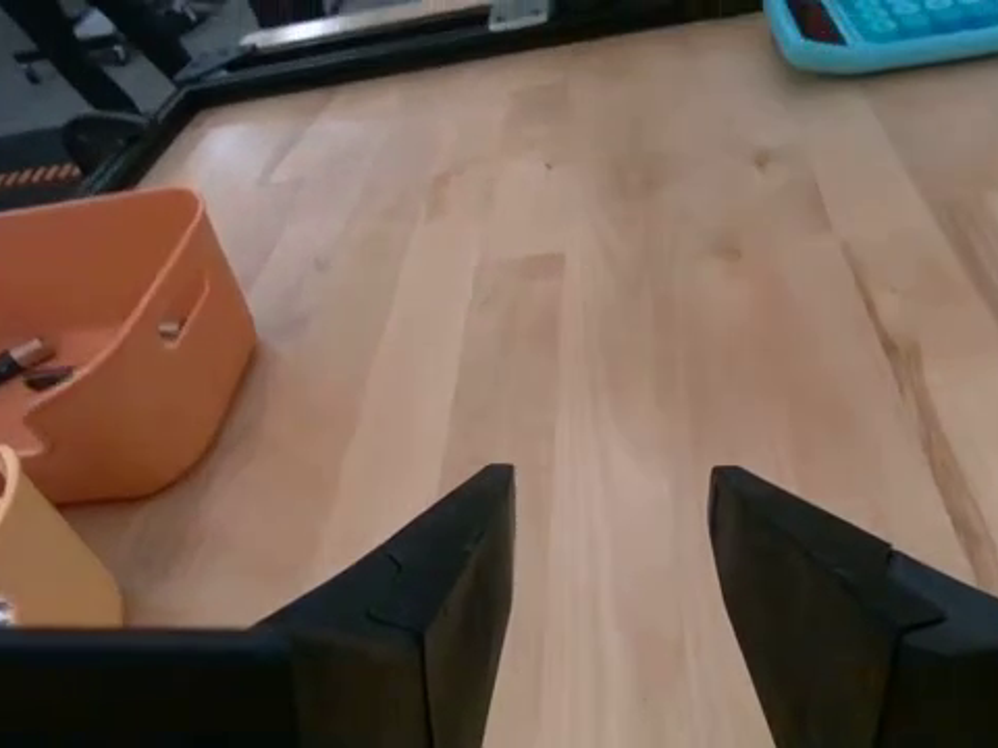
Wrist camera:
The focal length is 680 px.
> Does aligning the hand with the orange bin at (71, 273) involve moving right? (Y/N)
N.
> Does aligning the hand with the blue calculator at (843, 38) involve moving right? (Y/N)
Y.
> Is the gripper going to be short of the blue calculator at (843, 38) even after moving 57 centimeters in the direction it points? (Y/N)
N.
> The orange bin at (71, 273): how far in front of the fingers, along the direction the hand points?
Approximately 25.8 centimeters.
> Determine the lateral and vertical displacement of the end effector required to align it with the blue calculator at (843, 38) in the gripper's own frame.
Right by 17.0 centimeters / up by 11.7 centimeters.
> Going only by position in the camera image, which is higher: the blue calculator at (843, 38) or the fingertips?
The blue calculator at (843, 38).
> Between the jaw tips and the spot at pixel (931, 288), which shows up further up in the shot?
The spot at pixel (931, 288).
